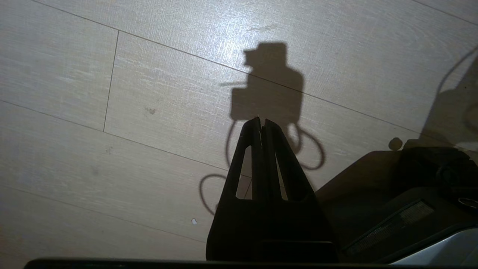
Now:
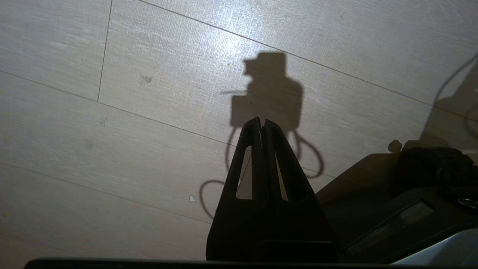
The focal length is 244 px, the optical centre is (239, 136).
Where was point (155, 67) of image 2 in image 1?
[159, 100]
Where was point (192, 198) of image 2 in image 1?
[194, 221]
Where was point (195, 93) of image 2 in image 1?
[197, 124]
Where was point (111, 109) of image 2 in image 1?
[117, 138]
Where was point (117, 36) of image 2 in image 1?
[122, 71]
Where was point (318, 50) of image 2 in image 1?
[315, 84]
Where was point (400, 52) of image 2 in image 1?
[393, 85]
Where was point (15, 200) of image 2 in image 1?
[23, 222]
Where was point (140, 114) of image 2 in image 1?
[144, 143]
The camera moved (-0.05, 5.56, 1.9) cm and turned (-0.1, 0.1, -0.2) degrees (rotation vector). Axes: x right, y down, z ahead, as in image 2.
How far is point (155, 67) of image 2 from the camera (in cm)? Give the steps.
In image 1: (159, 100)
Lens distortion: small
With the camera's turn undone = (159, 100) rotated by (0.1, -0.1, 0.2) degrees = (159, 99)
Parallax in y = 99 − 67 = 32 px
Pixels from centre = 99 − 136 = -37 px
Depth = (focal length × move down − pixels from centre × move ahead) ÷ parallax = (244 × 5.56 − (-37) × 1.9) ÷ 32 = (1356.64 − (-70.3)) ÷ 32 = 1426.94 ÷ 32 = 44.6 cm
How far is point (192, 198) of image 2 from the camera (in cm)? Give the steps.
In image 1: (194, 221)
Lens distortion: small
With the camera's turn undone = (194, 221) rotated by (0.1, -0.1, 0.2) degrees = (193, 220)
Parallax in y = 220 − 198 = 22 px
Pixels from centre = 220 − 136 = 84 px
Depth = (focal length × move down − pixels from centre × move ahead) ÷ parallax = (244 × 5.56 − 84 × 1.9) ÷ 22 = (1356.64 − 159.6) ÷ 22 = 1197.04 ÷ 22 = 54.4 cm
